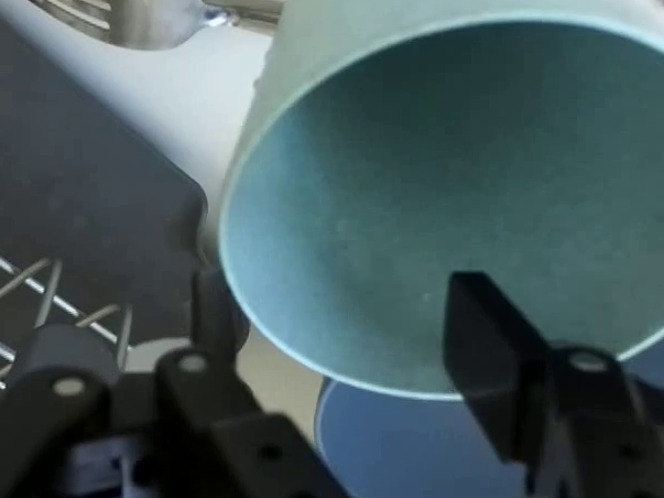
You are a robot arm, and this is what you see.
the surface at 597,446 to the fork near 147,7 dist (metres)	0.198
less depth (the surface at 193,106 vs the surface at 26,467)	surface at 26,467
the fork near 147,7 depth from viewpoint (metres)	0.249
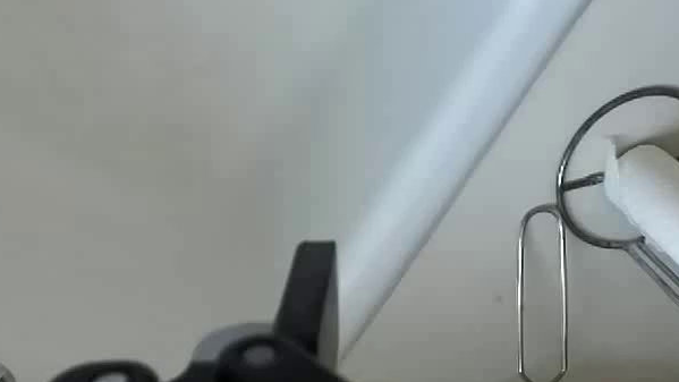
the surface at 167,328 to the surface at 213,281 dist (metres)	0.064
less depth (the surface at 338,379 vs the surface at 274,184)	surface at 338,379
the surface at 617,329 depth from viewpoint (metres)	0.703
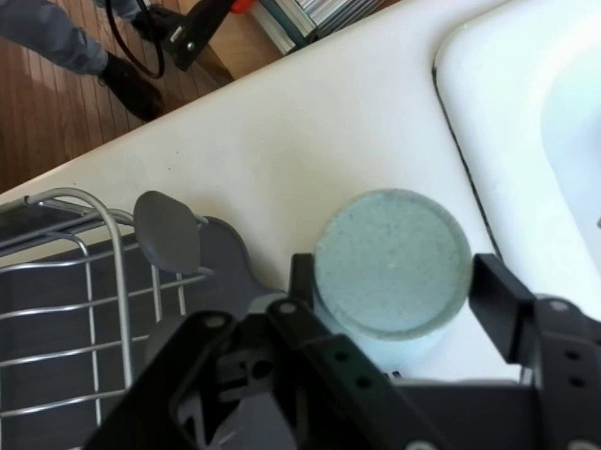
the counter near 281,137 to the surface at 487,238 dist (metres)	0.160
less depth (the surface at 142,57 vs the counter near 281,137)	counter near 281,137
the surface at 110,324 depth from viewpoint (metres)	0.317
